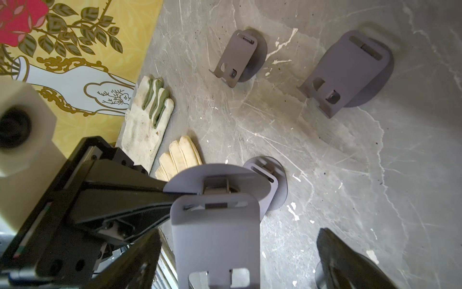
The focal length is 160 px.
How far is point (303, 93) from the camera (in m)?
0.221
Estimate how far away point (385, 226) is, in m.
0.191
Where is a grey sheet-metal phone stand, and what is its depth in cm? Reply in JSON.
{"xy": [352, 72], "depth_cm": 19.1}
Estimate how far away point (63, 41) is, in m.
0.402
